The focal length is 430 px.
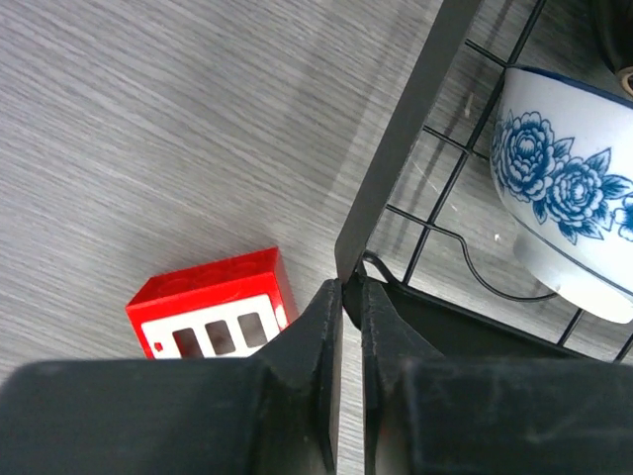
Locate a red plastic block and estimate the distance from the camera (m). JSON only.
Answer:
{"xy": [210, 312], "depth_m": 0.182}

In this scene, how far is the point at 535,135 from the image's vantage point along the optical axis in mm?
131

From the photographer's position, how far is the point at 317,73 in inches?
7.28

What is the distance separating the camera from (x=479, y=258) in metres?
0.212

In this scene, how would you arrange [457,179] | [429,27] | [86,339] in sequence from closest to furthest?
[429,27] → [457,179] → [86,339]

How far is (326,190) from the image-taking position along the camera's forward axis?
0.659ft

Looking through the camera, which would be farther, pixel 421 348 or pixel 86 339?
pixel 86 339

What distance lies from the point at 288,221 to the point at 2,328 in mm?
149

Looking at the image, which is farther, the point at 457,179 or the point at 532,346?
the point at 457,179

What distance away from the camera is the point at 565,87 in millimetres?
121

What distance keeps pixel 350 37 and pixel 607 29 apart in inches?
3.93

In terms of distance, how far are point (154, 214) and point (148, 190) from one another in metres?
0.011

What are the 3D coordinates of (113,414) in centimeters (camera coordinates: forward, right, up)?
(3.3, -1.5, -1.3)

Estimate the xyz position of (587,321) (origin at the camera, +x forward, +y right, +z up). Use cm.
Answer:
(22.4, 15.2, -4.7)

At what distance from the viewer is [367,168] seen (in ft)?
0.645

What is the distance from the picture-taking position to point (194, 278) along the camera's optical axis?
19.4cm

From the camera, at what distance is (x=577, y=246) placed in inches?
5.02

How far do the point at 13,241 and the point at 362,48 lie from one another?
17.9cm
